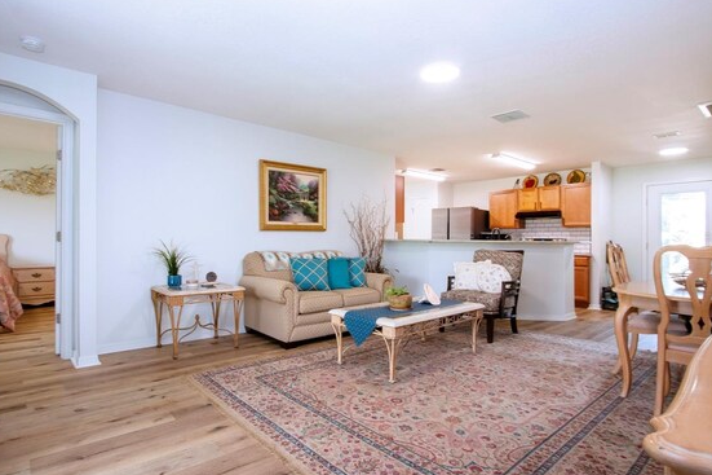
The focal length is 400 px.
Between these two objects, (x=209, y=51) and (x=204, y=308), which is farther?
(x=204, y=308)

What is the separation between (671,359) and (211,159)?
4205 mm

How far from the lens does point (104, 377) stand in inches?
119

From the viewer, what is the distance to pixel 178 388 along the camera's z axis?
9.25ft

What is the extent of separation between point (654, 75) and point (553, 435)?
2.90 metres

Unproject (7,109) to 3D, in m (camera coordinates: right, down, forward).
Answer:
(-2.74, -1.01, 3.05)

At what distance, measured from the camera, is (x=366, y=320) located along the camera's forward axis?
122 inches

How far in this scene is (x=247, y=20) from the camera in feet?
8.10

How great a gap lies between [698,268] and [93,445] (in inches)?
136

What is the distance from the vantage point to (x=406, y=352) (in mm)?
3774

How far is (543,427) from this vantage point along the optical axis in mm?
2342

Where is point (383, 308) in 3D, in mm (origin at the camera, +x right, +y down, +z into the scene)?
(230, 616, 3530)

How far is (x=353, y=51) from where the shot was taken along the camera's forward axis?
2887 mm

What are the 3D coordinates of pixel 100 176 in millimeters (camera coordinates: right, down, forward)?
(-2340, -555, 3591)

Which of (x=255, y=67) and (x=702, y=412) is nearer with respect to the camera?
(x=702, y=412)

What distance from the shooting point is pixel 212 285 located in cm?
395

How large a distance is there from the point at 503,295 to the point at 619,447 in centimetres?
238

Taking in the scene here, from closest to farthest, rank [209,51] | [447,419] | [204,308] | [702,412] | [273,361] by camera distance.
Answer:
1. [702,412]
2. [447,419]
3. [209,51]
4. [273,361]
5. [204,308]

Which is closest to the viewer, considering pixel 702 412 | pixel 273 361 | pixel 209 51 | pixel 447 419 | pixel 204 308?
pixel 702 412

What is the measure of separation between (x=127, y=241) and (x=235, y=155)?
4.87 ft

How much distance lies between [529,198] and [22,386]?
7.62 metres

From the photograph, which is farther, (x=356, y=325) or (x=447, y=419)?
(x=356, y=325)

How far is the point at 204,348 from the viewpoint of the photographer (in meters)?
3.86
